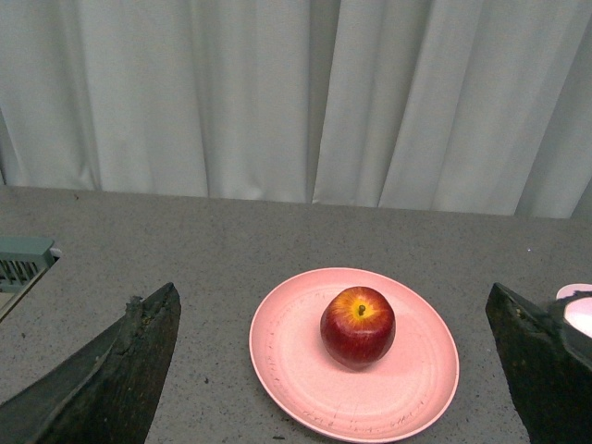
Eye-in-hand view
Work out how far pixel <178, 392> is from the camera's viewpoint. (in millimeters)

Roughly 374 mm

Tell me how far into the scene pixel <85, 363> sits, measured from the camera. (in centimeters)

Roughly 6.9 cm

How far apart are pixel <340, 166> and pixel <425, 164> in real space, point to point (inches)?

Roughly 5.9 in

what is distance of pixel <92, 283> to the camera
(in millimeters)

Roughly 504 mm

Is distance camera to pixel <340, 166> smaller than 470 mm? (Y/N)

N

